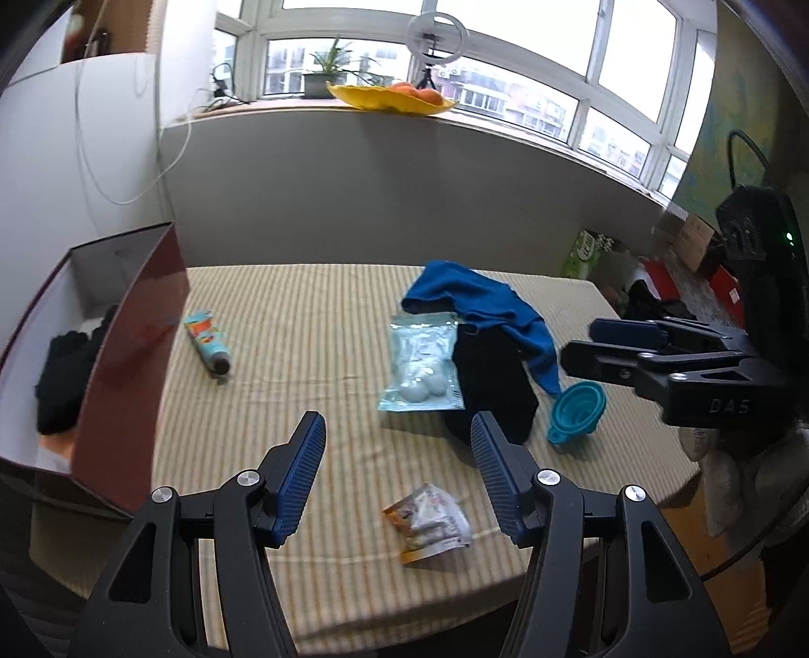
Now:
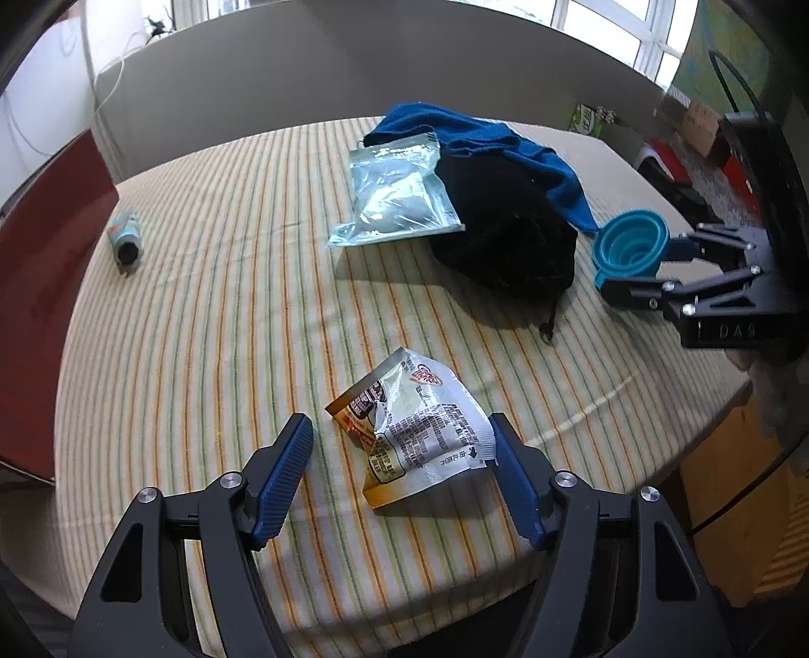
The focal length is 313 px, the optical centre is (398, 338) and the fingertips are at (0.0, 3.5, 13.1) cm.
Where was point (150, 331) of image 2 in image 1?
[251, 438]
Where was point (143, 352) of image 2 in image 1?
[246, 452]
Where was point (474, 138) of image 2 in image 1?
[483, 310]
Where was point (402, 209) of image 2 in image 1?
[427, 386]
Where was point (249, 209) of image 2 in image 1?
[317, 353]
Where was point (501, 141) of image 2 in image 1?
[502, 316]
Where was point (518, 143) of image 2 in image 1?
[514, 316]
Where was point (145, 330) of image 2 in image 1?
[246, 436]
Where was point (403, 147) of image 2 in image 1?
[431, 323]
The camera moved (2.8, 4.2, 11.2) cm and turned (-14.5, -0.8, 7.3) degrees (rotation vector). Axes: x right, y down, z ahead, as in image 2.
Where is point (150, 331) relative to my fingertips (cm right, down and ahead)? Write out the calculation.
Same point in image 1: (251, 438)
Lens distortion: too large to triangulate
Depth by eye ~ 13.7 cm
Right of the camera ~ -14.2 cm
Down from the camera ~ -0.4 cm
From the fingertips = (right, down, depth) - fingertips = (-14.2, -0.4, 13.7) - (0.0, 3.5, 13.1) = (-14.2, -3.9, 0.6) cm
Would the fingertips close on that exact spot? no
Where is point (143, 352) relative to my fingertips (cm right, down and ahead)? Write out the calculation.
Same point in image 1: (246, 452)
Lens distortion: too large to triangulate
Depth by eye ~ 13.0 cm
Right of the camera ~ -14.1 cm
Down from the camera ~ 0.8 cm
From the fingertips = (right, down, depth) - fingertips = (-14.1, 0.8, 13.0) - (0.0, 3.5, 13.1) = (-14.1, -2.7, -0.1) cm
Would the fingertips close on that exact spot? no
